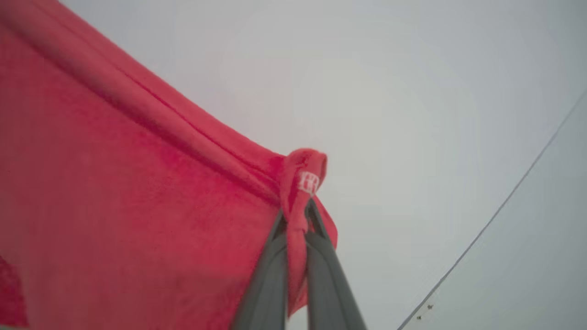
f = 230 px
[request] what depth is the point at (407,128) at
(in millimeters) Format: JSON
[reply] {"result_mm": 264}
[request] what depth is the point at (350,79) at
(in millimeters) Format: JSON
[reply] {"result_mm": 251}
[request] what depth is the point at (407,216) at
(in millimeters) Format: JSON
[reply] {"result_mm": 266}
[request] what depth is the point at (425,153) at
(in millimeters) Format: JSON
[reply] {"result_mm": 268}
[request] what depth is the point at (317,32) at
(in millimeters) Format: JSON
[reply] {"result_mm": 243}
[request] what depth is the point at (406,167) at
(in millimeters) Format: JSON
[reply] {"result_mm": 265}
